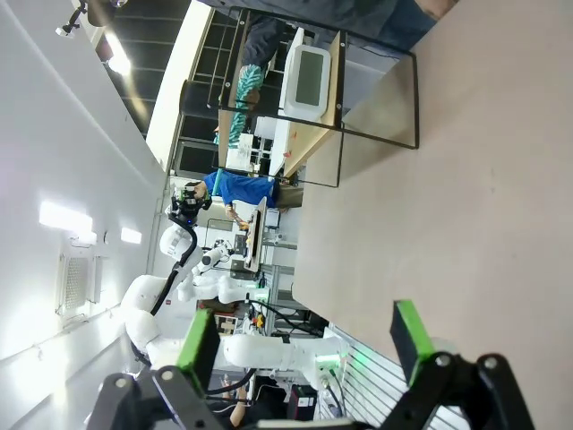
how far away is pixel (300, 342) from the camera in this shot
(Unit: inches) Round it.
41 in
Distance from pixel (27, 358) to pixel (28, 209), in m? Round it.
1.13 m
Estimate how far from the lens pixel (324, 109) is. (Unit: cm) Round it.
57 cm
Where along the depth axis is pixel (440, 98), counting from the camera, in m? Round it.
0.46 m
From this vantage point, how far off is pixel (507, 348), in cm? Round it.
28 cm
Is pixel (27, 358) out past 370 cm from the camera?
no
